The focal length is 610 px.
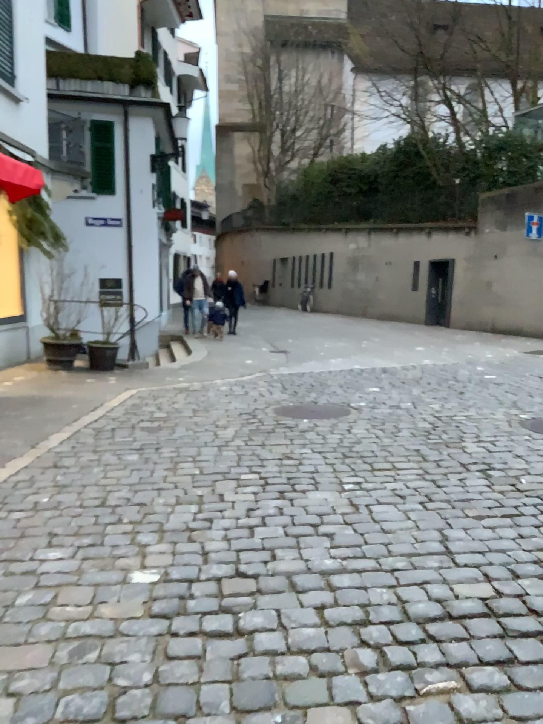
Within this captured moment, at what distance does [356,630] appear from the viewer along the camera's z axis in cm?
220

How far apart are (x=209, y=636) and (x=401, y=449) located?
2601mm

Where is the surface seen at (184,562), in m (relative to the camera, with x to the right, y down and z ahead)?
(-0.39, 0.93, 2.71)

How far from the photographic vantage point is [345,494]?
11.7 feet

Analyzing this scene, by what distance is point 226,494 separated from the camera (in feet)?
11.7

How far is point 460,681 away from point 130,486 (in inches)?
90.8

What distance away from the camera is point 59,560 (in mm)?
2732

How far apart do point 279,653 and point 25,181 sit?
2.84 metres

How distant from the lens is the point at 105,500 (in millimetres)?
3461

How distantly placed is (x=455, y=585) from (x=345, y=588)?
0.46m

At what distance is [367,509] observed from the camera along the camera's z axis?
334 centimetres

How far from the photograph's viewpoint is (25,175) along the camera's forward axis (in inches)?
137

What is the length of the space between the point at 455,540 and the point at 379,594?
0.67 meters

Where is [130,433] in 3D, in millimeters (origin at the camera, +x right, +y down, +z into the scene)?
(-1138, 638, 4918)

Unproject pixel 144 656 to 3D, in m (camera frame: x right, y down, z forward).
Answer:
(-0.43, 1.03, 2.06)

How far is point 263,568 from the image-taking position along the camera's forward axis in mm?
2662

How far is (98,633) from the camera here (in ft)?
7.16
